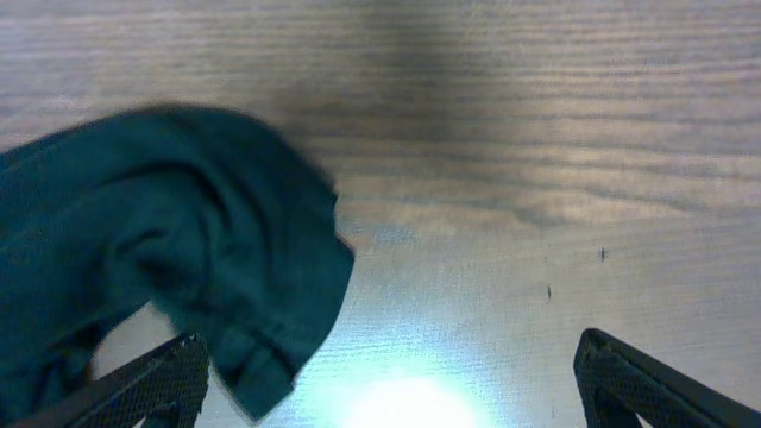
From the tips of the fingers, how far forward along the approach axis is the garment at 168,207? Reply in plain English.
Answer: Counting only the direction the gripper points, the garment at 168,207 is ahead of the jaw tips by 9.1 cm.
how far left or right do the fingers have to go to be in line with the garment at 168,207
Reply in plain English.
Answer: Seen from the wrist camera, the garment at 168,207 is offset from the fingertips by 9.9 cm to the left.
